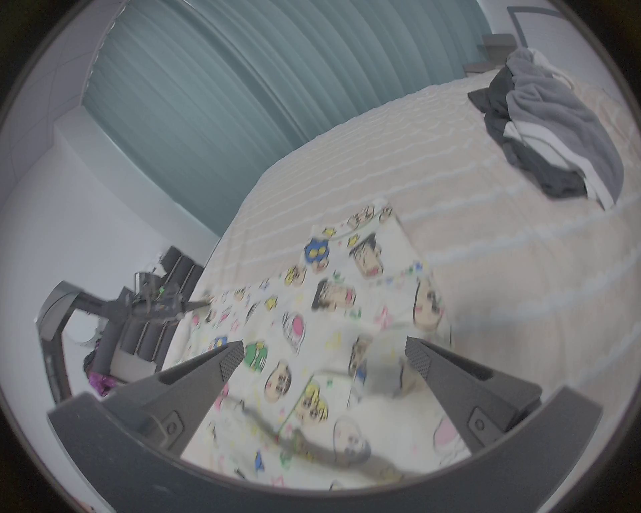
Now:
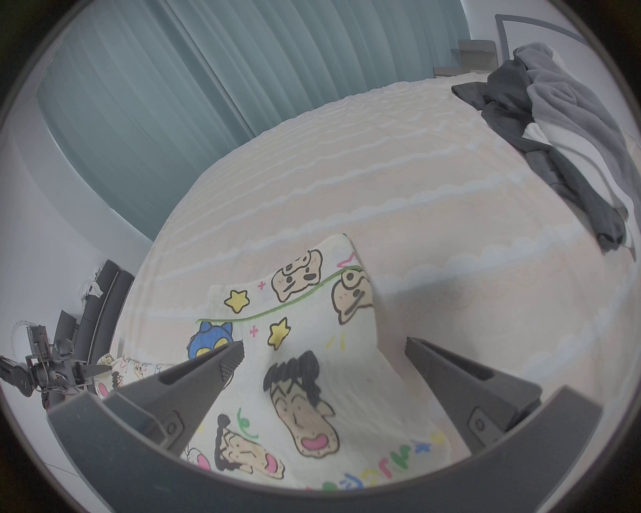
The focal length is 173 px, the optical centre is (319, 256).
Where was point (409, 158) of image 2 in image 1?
[424, 157]
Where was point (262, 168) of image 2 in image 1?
[326, 167]
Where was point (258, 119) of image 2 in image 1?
[310, 125]
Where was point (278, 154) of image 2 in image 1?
[337, 156]
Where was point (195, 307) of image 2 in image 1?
[294, 245]
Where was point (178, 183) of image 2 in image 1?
[240, 181]
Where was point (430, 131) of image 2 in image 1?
[442, 137]
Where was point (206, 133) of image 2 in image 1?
[265, 138]
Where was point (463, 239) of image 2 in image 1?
[444, 196]
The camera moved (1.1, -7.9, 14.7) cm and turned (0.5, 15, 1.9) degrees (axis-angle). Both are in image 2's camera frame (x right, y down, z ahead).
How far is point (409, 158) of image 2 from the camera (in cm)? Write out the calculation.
Same point in image 1: (424, 157)
Lens distortion: too large to triangulate
Depth by eye ≈ 18.3 cm
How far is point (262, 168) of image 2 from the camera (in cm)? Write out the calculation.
Same point in image 1: (326, 167)
Lens distortion: too large to triangulate
Depth by eye ≈ 36.7 cm
